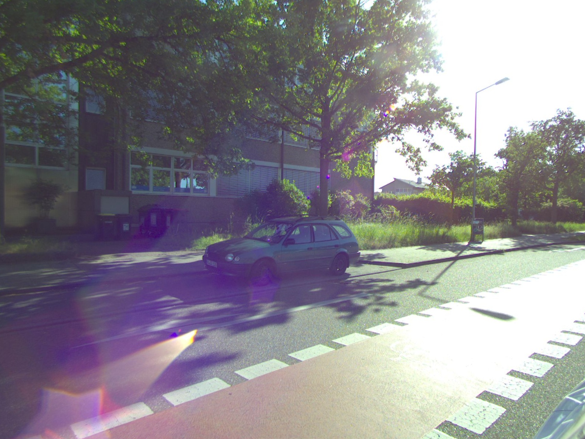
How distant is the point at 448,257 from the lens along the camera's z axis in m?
12.8

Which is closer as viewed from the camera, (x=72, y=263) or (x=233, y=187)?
(x=72, y=263)

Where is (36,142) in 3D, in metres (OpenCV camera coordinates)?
(-11.42, -3.31, 15.99)

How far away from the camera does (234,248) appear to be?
768cm

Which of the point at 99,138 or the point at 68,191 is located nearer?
the point at 68,191

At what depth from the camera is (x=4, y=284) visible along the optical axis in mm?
6644

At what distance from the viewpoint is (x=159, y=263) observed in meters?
9.36

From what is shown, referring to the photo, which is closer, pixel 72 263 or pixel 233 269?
pixel 233 269

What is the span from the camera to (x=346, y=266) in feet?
31.3

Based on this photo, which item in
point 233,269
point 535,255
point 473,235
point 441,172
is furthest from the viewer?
point 441,172

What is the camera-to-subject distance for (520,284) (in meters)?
8.18

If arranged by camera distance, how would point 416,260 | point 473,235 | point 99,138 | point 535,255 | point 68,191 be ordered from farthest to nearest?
point 473,235, point 99,138, point 68,191, point 535,255, point 416,260

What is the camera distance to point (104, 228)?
14185 mm

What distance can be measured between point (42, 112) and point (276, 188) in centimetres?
1307

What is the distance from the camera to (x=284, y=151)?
25295 millimetres

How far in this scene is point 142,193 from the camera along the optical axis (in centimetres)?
1908

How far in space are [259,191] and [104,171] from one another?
8.08m

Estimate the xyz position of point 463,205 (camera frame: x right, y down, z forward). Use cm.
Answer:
(1390, -111, 2986)

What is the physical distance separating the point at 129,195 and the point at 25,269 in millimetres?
11252

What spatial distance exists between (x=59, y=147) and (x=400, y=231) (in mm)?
16161

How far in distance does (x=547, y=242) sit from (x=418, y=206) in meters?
9.49

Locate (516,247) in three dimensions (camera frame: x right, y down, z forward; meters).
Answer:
(10.51, 1.28, 17.36)

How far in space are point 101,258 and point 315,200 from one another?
14913 millimetres
